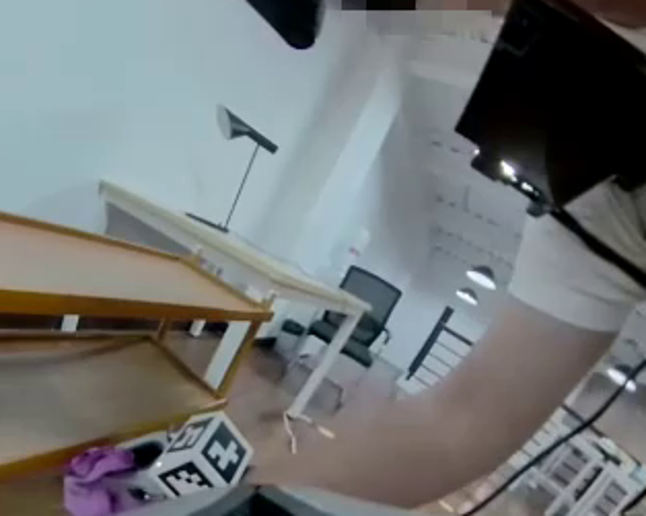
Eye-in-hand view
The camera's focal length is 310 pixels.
The distance from the camera to point (301, 93) is 6.2 feet.
The camera sees point (321, 258) at a depth of 7.9 feet.
When point (245, 406) and point (112, 443) are compared by camera distance, the farther is point (245, 406).
The z-distance from the camera to point (342, 194) is 7.6 feet.
Between point (321, 258) and point (219, 181), the distance is 3.5 feet.
